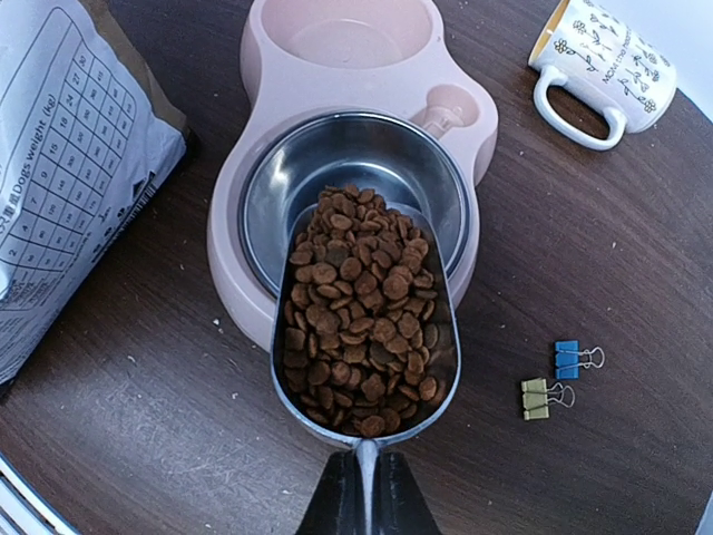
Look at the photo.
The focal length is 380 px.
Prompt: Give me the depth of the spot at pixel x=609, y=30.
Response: 21.5cm

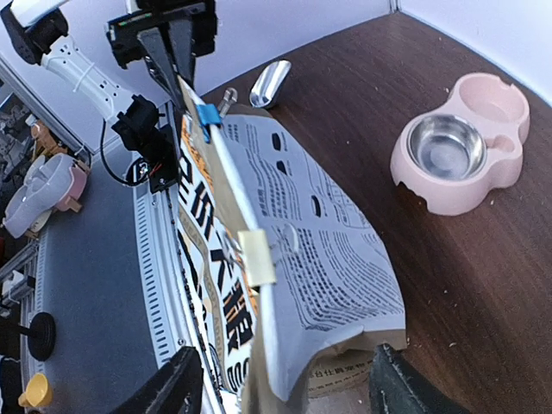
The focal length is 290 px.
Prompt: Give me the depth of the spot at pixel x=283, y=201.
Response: 21.2cm

